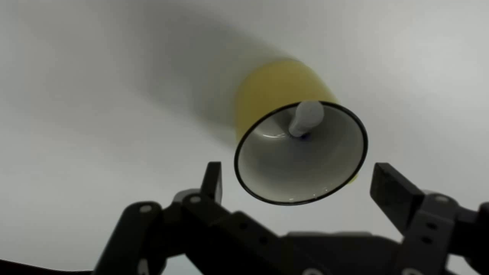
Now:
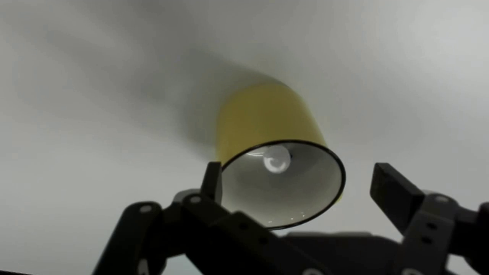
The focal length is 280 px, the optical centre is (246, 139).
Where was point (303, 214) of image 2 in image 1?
[326, 189]
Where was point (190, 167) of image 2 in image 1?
[207, 151]
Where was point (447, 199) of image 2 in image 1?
on the gripper
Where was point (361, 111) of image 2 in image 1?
[377, 97]
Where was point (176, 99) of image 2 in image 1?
[201, 77]
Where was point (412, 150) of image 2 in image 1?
[423, 140]
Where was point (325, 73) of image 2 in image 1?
[345, 56]
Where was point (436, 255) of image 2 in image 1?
on the gripper
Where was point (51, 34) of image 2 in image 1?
out of view
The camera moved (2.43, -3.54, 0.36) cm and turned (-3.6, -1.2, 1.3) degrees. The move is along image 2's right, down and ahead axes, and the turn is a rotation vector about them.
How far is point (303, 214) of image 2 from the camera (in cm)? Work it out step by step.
Same point in image 1: (326, 189)
Lens distortion: small
With the camera's turn undone = (326, 189) rotated by (3.6, 1.2, -1.3) degrees = (333, 169)
Shift in y = 169 - 214 = -45 px
Pixels from centre = 169 - 139 = 30 px
Depth = (focal length × move down - pixels from centre × move ahead) / shift = (280 × (-3.54) - 30 × 0.36) / (-45) = (-991.2 - 10.8) / (-45) = -1002 / (-45) = 22.3 cm
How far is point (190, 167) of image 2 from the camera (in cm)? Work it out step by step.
Same point in image 1: (207, 151)
Lens distortion: small
With the camera's turn undone = (207, 151) rotated by (3.6, 1.2, -1.3) degrees = (213, 134)
Shift in y = 134 - 167 = -33 px
Pixels from centre = 134 - 139 = -5 px
Depth = (focal length × move down - pixels from centre × move ahead) / shift = (280 × (-3.54) - (-5) × 0.36) / (-33) = (-991.2 - (-1.8)) / (-33) = -989.4 / (-33) = 30.0 cm
